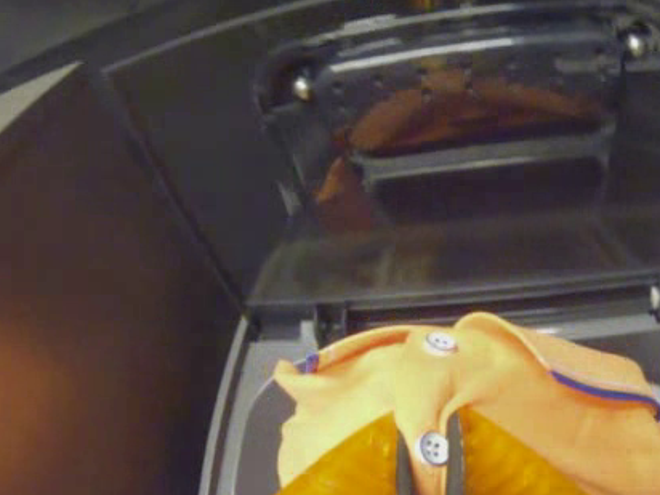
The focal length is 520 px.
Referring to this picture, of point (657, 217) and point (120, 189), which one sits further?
point (120, 189)

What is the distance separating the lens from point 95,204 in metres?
0.292

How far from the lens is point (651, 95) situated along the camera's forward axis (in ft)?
0.592

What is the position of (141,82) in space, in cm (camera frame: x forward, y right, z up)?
(22.6, -9.5, 8.7)

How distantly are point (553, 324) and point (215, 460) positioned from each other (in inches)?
9.24

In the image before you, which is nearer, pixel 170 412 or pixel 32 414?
pixel 32 414

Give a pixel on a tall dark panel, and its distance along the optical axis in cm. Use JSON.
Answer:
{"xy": [21, 334], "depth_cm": 22.4}

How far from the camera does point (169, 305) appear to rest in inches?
13.71

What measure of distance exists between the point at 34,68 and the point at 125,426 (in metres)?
0.584

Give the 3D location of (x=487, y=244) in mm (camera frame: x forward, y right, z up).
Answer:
(266, 83, 1)

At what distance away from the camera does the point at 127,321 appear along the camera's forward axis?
1.005ft

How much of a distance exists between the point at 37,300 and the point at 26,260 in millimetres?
24

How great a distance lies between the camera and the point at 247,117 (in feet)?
0.762

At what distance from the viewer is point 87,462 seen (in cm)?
24.0

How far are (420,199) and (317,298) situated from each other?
11.1 cm

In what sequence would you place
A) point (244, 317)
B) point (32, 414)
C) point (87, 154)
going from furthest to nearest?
point (244, 317) > point (87, 154) > point (32, 414)

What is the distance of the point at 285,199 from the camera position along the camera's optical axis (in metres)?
0.269

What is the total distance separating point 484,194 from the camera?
0.791 feet
